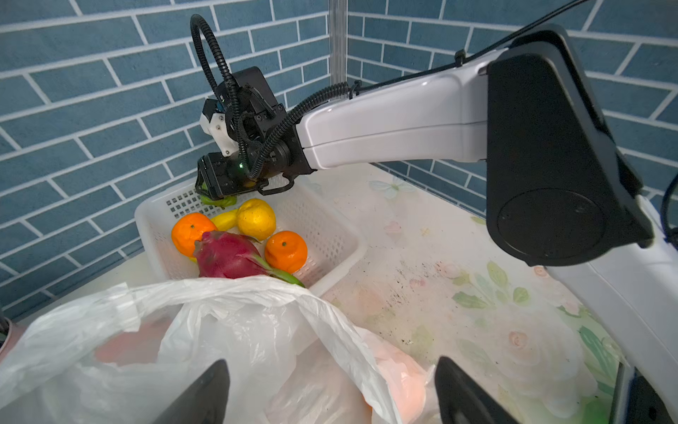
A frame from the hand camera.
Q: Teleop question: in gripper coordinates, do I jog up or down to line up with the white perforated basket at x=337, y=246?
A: Down
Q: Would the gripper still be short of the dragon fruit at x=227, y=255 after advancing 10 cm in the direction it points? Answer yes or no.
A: Yes
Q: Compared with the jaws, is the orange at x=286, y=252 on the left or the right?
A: Left
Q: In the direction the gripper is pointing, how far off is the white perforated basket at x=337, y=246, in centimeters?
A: 29.1 cm
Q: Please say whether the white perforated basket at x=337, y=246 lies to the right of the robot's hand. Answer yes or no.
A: Yes
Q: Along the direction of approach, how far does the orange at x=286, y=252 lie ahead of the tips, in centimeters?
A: 29.2 cm
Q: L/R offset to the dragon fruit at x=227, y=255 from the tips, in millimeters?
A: Left: 154 mm
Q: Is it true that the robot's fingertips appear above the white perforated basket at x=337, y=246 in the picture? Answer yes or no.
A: No
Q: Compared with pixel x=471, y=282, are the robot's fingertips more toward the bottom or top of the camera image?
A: Bottom
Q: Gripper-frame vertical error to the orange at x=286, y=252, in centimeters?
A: Down: 12.7 cm
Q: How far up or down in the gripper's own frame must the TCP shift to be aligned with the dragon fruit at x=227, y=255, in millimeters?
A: Down: 106 mm
